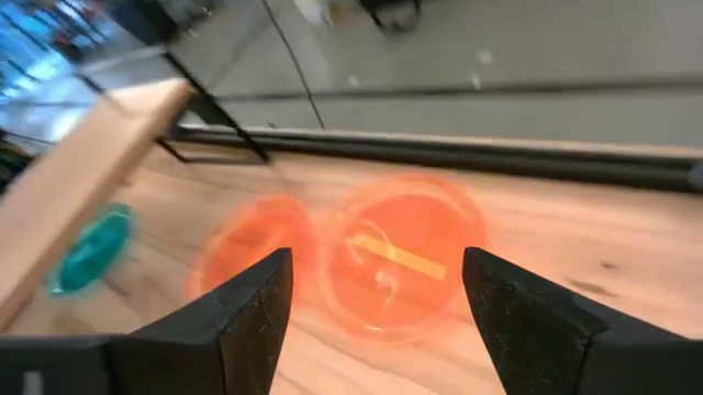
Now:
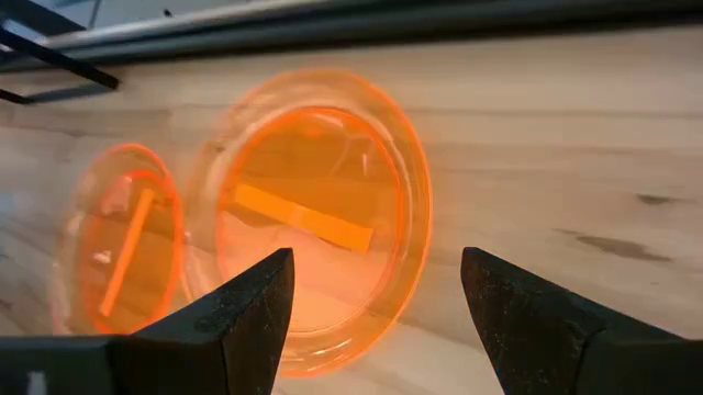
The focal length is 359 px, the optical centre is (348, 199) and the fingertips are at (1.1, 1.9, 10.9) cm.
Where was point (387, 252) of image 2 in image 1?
[455, 279]
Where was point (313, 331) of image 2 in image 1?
[393, 321]
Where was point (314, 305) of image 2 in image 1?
[397, 306]
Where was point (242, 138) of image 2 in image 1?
[362, 206]
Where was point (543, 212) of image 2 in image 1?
[549, 265]
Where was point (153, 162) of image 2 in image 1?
[292, 212]
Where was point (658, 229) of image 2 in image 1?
[611, 280]
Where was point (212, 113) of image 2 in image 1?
[341, 189]
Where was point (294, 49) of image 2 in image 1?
[408, 163]
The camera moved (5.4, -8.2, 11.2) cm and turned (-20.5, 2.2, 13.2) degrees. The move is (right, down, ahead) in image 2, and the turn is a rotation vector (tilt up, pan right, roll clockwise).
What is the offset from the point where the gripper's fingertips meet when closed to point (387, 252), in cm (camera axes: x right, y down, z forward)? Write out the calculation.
Same point in image 1: (455, 279)
Lens distortion: small
With the camera's turn undone = (455, 279) rotated by (20.5, -2.2, -13.2) degrees = (440, 125)
Parallax in y = 125 − 252 = -127 px
Pixels from centre = 125 − 199 = -74 px
Depth = (focal length × move down − pixels from centre × move ahead) ÷ parallax = (359 × (-8.2) − (-74) × 11.2) ÷ (-127) = (-2943.8 − (-828.8)) ÷ (-127) = -2115 ÷ (-127) = 16.7 cm
Right of the camera = (x − centre x) × depth ÷ focal length = (387 − 348) × 16.7 ÷ 359 = 1.8 cm
Down from the camera = (y − centre y) × depth ÷ focal length = (252 − 199) × 16.7 ÷ 359 = 2.5 cm
Offset = (right, down, depth) − fingertips = (1.8, 2.5, 16.7) − (1.1, 1.9, 10.9) = (0.7, 0.6, 5.8) cm
If I closed now, would that point be between the fingertips? no
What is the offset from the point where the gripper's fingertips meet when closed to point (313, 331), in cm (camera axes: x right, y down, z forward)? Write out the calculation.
Same point in image 1: (393, 321)
Lens distortion: small
With the camera's turn undone = (393, 321) rotated by (20.5, -2.2, -13.2) degrees = (388, 178)
Parallax in y = 178 − 331 = -153 px
Pixels from centre = 178 − 199 = -21 px
Depth = (focal length × move down − pixels from centre × move ahead) ÷ parallax = (359 × (-8.2) − (-21) × 11.2) ÷ (-153) = (-2943.8 − (-235.2)) ÷ (-153) = -2708.6 ÷ (-153) = 17.7 cm
Right of the camera = (x − centre x) × depth ÷ focal length = (313 − 348) × 17.7 ÷ 359 = -1.7 cm
Down from the camera = (y − centre y) × depth ÷ focal length = (331 − 199) × 17.7 ÷ 359 = 6.5 cm
Offset = (right, down, depth) − fingertips = (-1.7, 6.5, 17.7) − (1.1, 1.9, 10.9) = (-2.8, 4.6, 6.8) cm
If I closed now, would that point be between the fingertips? no
